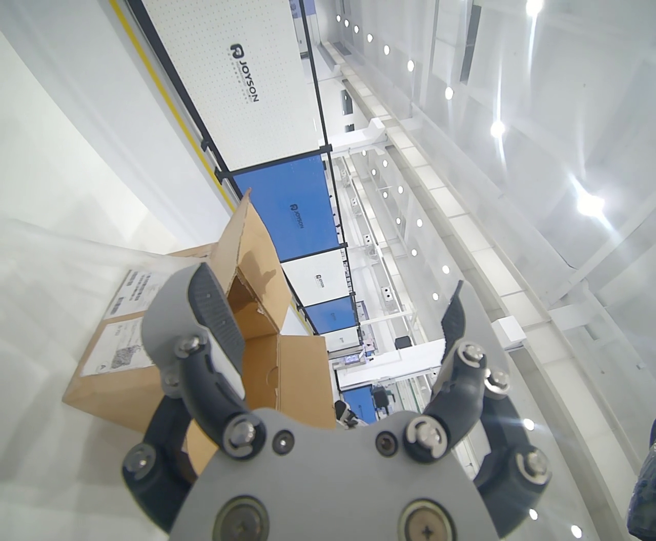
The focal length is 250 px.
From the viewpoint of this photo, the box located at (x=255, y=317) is 0.56m away.
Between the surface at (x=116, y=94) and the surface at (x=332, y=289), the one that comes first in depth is the surface at (x=116, y=94).
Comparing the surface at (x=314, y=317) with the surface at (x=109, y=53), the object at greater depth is the surface at (x=314, y=317).
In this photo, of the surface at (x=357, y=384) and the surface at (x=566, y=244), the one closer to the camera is the surface at (x=566, y=244).
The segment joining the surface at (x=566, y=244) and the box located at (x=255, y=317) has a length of 5.29m.
